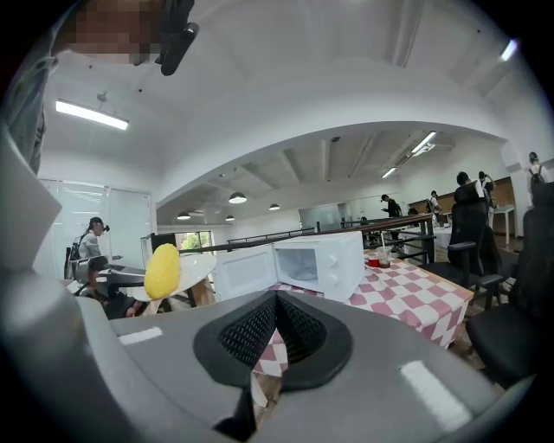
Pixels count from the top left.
> Taking depth into account, what's the distance between pixel (330, 221) and pixel (315, 190), in m? Answer in JSON.
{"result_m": 1.6}
> is pixel (260, 105) nearer to camera compared to pixel (330, 221)
Answer in JSON.
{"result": true}
> Okay, pixel (315, 190) versus pixel (157, 200): which one's closer to the camera? Answer in JSON.
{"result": "pixel (157, 200)"}
> Which would the camera see as farther away: pixel (184, 152) or pixel (296, 195)? Answer in JSON.
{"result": "pixel (296, 195)"}
> How far back from the lens is pixel (363, 181), in m? Answer in JSON.
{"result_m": 5.0}
> How far do you reckon pixel (260, 105) is from pixel (157, 200), in m? Answer in JSON.
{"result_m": 2.9}
> Measure how far pixel (184, 152) and pixel (296, 195) are from each other. (in m) Answer in JSON.
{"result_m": 4.6}
